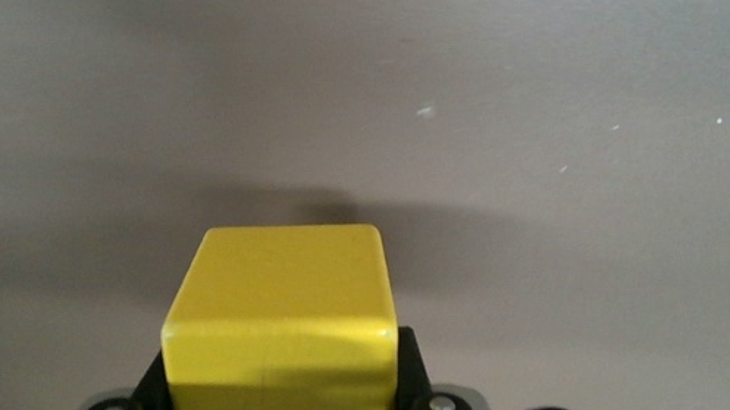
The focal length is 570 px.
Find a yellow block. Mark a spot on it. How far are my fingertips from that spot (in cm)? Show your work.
Where the fingertips would meet: at (292, 356), depth: about 16.4 cm
Yellow block: at (282, 326), depth: about 11.8 cm
Forward = object depth - fingertip depth = 11.8 - 16.4 = -4.6 cm
Right of the fingertips: about 0.1 cm
Down from the fingertips: about -2.3 cm
Total distance = sqrt(forward^2 + right^2 + down^2) = sqrt((-4.6)^2 + 0.1^2 + (-2.3)^2) = 5.1 cm
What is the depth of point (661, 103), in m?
0.172
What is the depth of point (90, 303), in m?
0.214
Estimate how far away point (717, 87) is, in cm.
16.9
